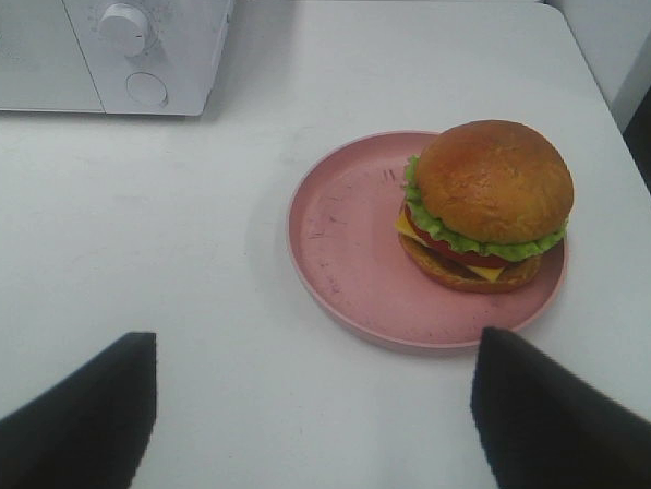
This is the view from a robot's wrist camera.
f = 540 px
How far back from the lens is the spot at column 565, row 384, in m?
~0.094 m

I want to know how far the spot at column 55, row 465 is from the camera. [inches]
~3.0 in

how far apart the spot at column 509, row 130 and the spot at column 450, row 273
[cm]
~10.6 cm

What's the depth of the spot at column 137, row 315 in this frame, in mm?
~399 mm

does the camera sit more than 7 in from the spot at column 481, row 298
Yep

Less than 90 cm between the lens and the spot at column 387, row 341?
Yep

